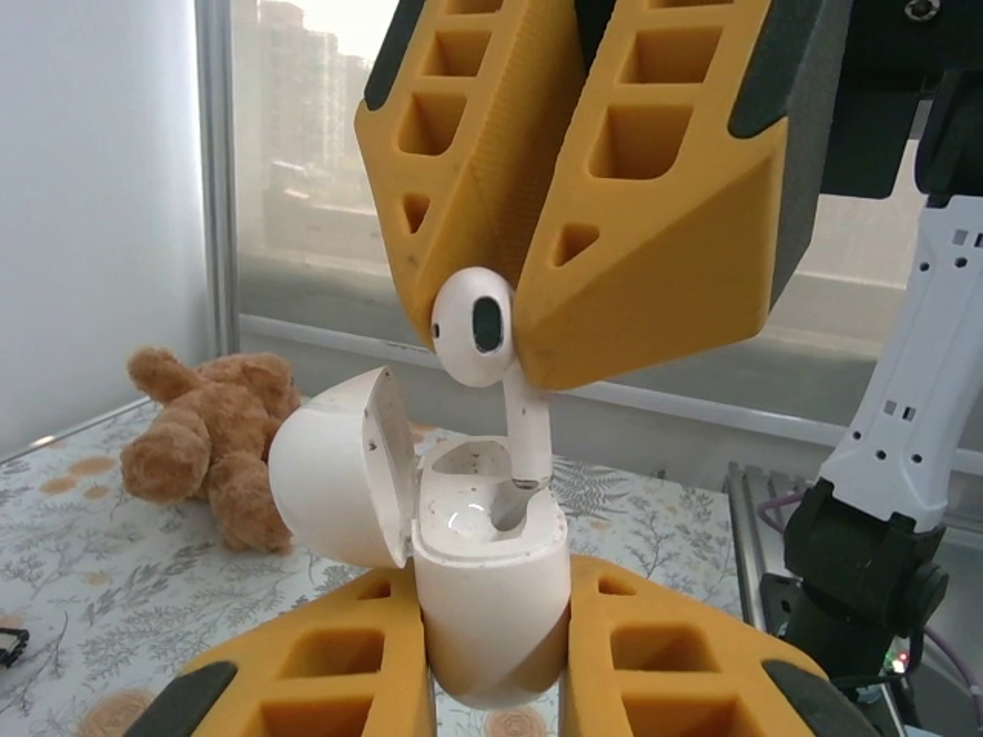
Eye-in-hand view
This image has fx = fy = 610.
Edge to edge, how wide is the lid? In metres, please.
roughly 0.020 m

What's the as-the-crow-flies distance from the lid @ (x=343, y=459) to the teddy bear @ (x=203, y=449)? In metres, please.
roughly 0.461 m

